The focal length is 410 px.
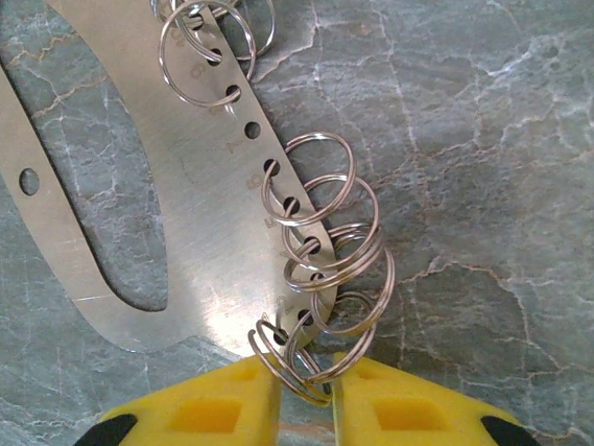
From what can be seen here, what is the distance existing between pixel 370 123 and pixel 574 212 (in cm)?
4.5

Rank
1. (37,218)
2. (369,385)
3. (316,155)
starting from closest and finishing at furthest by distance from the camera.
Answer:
(369,385)
(316,155)
(37,218)

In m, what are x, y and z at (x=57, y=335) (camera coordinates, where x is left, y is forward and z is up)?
(0.073, 0.125, -0.034)

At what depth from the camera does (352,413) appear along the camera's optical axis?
6.6 centimetres

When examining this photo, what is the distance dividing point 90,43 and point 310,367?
10.3 centimetres

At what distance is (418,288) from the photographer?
0.09 metres

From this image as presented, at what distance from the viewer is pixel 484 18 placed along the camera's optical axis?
8.1cm

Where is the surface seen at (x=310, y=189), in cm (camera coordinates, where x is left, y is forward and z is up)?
(-0.3, 9.5, 0.8)

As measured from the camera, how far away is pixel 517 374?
0.09 metres

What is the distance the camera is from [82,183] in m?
0.12

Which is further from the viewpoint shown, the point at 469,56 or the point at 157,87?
the point at 157,87

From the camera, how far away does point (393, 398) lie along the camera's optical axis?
0.232 feet

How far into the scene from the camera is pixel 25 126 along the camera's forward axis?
0.12 meters

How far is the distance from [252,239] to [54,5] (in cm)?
8.7

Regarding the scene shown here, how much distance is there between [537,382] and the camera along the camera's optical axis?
8.4cm

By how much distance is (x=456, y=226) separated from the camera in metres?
0.09

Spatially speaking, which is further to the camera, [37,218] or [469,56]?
[37,218]

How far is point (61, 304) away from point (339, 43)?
0.355 ft

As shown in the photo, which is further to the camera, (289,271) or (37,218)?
(37,218)

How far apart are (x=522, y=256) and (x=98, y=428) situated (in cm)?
8.3

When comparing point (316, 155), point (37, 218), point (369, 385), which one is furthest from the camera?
point (37, 218)

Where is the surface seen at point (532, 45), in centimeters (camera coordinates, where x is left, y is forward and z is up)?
(-4.7, 7.8, 3.5)
